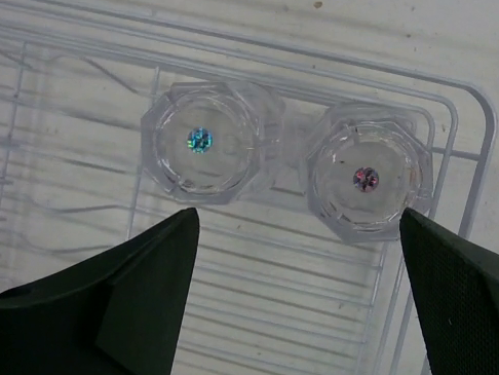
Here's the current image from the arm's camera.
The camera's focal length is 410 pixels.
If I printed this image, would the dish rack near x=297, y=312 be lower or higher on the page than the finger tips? Lower.
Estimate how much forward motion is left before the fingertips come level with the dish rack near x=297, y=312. 2.8 cm.
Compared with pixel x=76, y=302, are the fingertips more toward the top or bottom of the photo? Top.
